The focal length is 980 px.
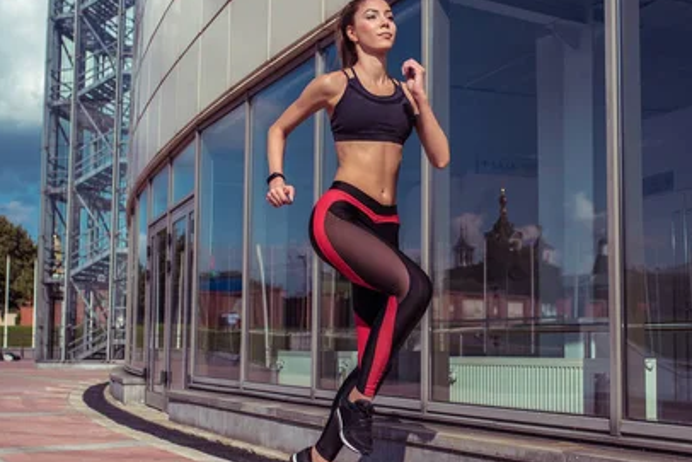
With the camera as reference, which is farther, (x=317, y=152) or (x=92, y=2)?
(x=92, y=2)

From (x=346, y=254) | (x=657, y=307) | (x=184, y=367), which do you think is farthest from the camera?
(x=184, y=367)

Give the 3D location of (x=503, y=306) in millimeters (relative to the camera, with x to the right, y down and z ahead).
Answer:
(1066, 507, 6563)

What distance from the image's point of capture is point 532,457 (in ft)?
15.5

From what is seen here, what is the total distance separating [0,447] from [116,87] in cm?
2823

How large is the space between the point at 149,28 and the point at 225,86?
6315 mm

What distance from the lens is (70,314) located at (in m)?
35.9

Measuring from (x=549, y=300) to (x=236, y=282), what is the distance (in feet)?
16.7

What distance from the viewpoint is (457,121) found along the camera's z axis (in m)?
7.12

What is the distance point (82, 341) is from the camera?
35.7 metres

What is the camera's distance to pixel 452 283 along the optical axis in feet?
22.2

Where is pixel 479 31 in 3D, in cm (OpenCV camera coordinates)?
(96, -142, 699)

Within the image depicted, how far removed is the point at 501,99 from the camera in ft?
23.6

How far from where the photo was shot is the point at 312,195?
8766mm

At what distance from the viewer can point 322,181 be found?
335 inches

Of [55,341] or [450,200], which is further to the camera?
[55,341]

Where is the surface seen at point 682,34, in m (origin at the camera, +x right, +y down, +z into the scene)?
(2.15, -1.25, 6.17)

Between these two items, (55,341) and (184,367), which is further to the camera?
(55,341)

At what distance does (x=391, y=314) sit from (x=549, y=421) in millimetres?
1760

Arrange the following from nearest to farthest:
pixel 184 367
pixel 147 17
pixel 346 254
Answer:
pixel 346 254 → pixel 184 367 → pixel 147 17

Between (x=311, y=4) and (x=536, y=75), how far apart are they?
247cm

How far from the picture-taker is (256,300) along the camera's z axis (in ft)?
33.2

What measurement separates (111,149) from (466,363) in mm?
30999
